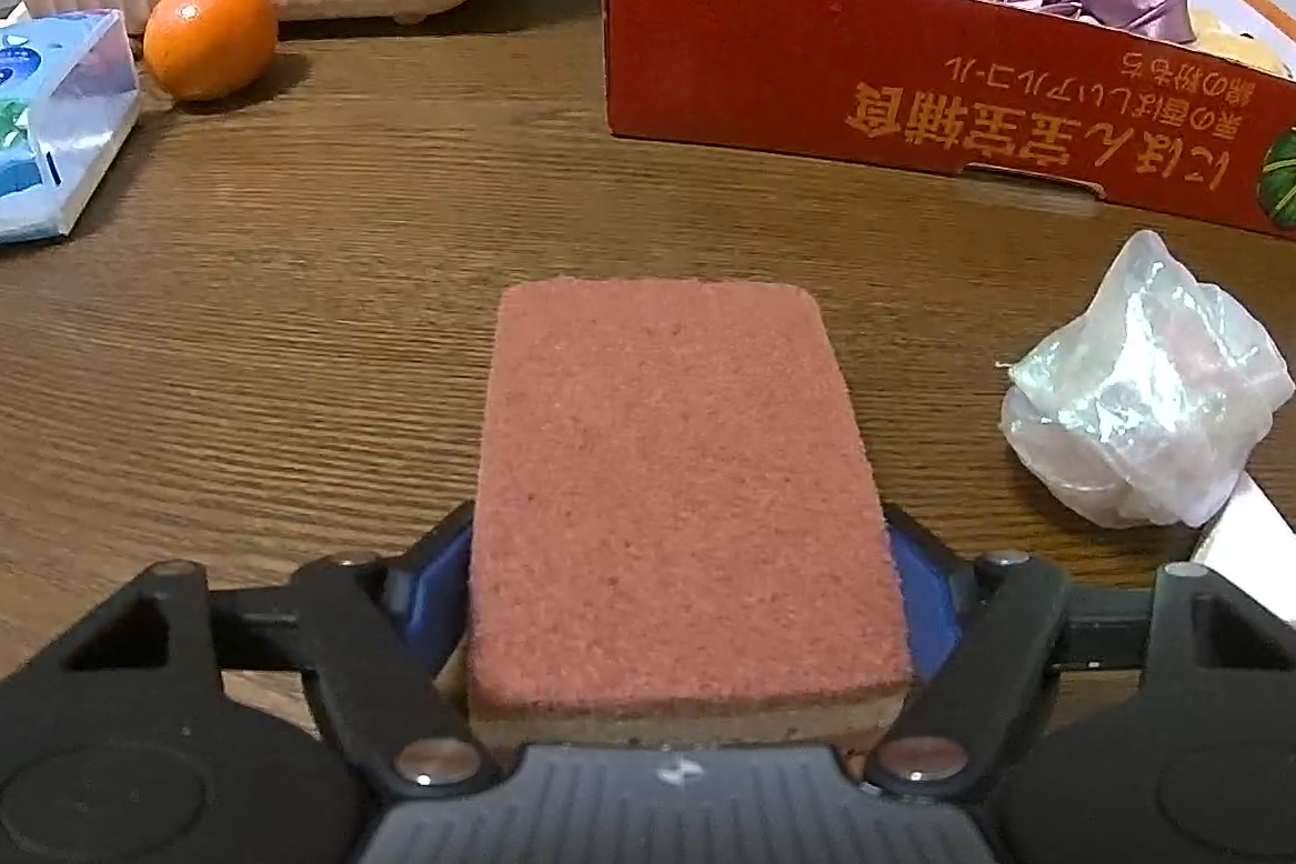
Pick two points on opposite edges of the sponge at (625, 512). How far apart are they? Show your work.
Actual size ≈ 6.6 cm
Edge pixels: (476, 515), (880, 508)
Apparent size = √((880 - 476)² + (515 - 508)²) = 404 px
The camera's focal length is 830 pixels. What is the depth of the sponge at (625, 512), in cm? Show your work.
Depth = focal length × actual size / apparent size = 830 × 6.6 / 404 = 13.6 cm
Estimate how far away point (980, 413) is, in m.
0.202
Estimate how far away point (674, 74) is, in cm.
28.0
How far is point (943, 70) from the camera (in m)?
0.265
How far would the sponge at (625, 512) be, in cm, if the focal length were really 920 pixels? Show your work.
Depth = focal length × actual size / apparent size = 920 × 6.6 / 404 = 15.0 cm
